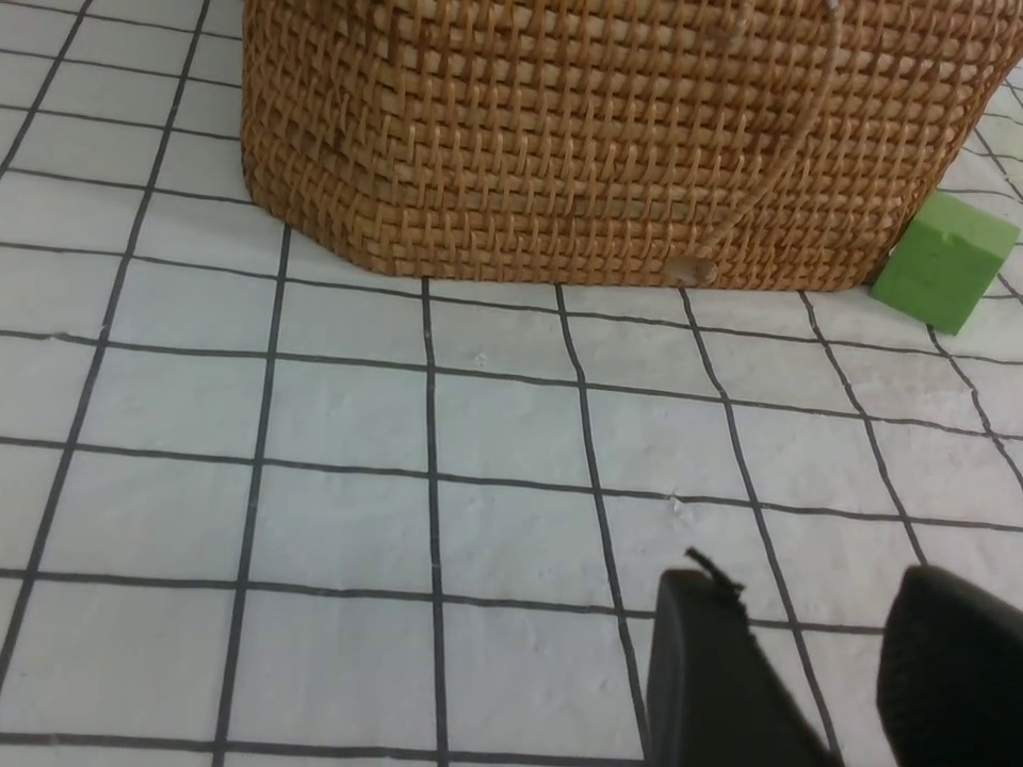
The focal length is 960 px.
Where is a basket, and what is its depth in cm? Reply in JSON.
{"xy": [600, 140], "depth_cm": 30.1}
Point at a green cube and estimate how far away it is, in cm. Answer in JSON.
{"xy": [942, 259], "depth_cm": 35.1}
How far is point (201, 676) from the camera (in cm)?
21.5
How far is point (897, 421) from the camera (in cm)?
32.4
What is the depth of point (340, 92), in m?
0.289
